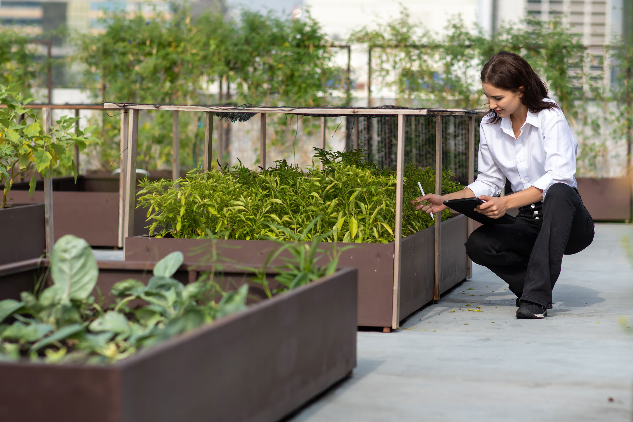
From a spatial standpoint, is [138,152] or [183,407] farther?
[138,152]

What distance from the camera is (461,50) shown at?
27.6 ft

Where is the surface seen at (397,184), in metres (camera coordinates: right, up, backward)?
(0.36, 0.12, -3.74)

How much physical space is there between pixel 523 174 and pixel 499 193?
0.22 meters

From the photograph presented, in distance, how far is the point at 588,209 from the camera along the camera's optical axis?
841 cm

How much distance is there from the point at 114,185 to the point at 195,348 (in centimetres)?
560

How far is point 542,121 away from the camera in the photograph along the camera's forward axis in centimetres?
397

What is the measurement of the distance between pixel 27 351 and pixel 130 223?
1903 millimetres

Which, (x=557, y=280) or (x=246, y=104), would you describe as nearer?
(x=246, y=104)

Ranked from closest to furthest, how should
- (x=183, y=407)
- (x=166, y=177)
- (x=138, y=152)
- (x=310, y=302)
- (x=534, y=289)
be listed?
(x=183, y=407) < (x=310, y=302) < (x=534, y=289) < (x=166, y=177) < (x=138, y=152)

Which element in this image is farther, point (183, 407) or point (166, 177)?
point (166, 177)

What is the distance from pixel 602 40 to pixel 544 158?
2.86 metres

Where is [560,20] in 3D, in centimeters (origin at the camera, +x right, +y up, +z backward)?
(243, 190, -840)

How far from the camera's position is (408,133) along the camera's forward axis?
675cm

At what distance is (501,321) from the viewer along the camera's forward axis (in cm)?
385

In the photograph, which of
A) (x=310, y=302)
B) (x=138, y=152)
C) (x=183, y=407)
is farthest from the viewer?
(x=138, y=152)

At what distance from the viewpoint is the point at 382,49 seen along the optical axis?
8770 millimetres

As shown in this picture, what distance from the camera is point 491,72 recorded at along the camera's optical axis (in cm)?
392

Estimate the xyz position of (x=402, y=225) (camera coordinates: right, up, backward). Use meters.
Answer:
(0.41, -0.07, -4.10)

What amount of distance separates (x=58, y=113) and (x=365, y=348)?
23.2ft

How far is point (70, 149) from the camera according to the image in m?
5.39

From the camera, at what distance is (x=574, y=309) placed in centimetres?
416

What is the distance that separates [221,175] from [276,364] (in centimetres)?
208
